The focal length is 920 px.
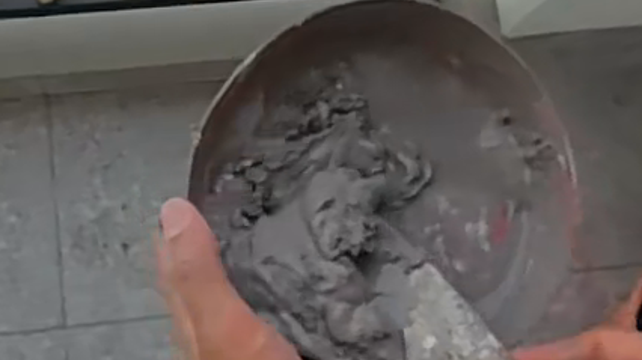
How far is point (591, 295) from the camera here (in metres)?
1.446

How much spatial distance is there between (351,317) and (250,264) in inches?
1.83

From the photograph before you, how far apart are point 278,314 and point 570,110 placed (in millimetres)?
1159

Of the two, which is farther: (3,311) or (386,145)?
(3,311)

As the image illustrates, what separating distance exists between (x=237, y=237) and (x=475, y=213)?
0.403ft

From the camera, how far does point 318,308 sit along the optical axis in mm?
381

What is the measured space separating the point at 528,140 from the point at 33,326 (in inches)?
41.95

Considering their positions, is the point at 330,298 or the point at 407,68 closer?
the point at 330,298

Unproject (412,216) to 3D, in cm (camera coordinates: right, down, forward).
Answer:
(4.3, 1.7, 44.0)

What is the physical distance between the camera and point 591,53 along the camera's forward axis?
4.811 ft

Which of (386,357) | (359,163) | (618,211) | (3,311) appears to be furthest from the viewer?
(618,211)

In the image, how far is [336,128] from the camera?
0.426 metres

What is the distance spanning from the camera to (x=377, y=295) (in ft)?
1.316

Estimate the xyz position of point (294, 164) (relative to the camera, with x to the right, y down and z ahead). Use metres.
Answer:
(-0.012, -0.007, 0.416)

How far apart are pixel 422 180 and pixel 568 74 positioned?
103.5 cm

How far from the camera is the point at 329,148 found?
0.420 metres

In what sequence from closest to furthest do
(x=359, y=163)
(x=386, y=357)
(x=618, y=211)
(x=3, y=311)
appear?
(x=386, y=357), (x=359, y=163), (x=3, y=311), (x=618, y=211)

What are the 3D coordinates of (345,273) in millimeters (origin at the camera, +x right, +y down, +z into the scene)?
(10, 38, 383)

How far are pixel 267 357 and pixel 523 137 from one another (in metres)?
0.181

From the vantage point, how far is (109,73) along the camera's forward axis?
56.07 inches

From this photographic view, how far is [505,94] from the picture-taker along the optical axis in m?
0.451

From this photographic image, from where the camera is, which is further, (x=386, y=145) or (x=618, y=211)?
(x=618, y=211)

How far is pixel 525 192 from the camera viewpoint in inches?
17.72
